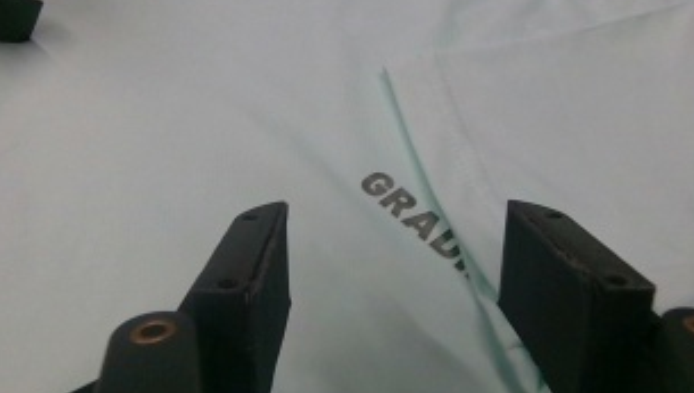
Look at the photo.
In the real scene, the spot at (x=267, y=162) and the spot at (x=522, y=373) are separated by 9.6 cm, point to point.
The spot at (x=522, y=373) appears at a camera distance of 12.1 cm.
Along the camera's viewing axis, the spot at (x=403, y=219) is 14.8 cm out.
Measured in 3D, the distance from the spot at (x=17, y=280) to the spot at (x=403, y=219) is 11.1 cm.
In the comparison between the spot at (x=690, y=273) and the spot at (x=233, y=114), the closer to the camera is the spot at (x=690, y=273).
